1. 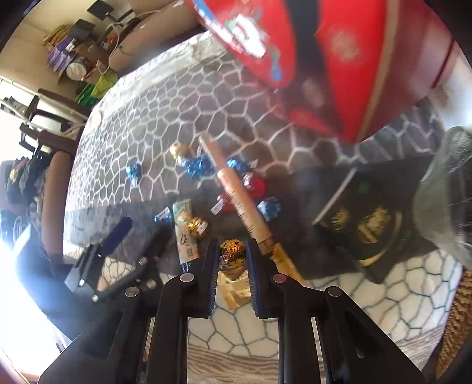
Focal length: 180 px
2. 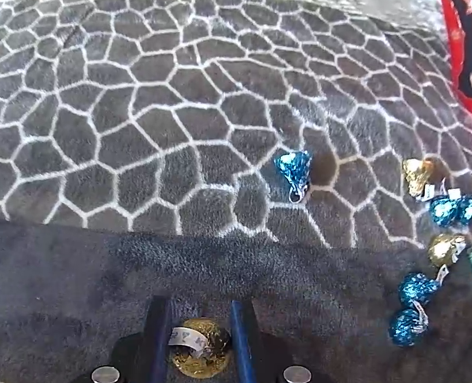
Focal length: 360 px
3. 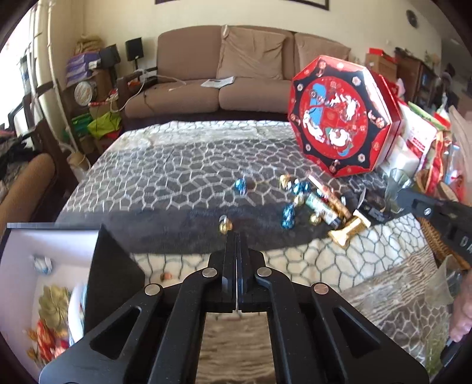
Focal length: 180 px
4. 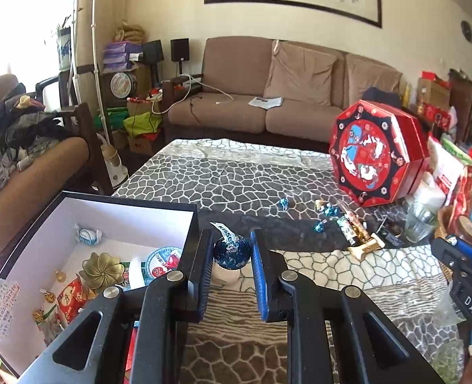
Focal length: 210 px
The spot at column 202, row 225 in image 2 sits 7.4 inches from the camera.
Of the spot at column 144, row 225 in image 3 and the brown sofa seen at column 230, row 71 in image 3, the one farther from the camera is the brown sofa seen at column 230, row 71 in image 3.
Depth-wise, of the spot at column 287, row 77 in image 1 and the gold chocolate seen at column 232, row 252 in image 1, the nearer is the spot at column 287, row 77 in image 1.
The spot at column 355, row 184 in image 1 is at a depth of 4.3 inches.
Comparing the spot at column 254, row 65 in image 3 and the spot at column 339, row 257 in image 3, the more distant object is the spot at column 254, row 65 in image 3.
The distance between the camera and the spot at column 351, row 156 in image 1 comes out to 5.4 inches.
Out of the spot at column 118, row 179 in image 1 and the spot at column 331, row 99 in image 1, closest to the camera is the spot at column 331, row 99 in image 1.
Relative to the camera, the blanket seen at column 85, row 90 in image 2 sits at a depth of 8.8 inches.
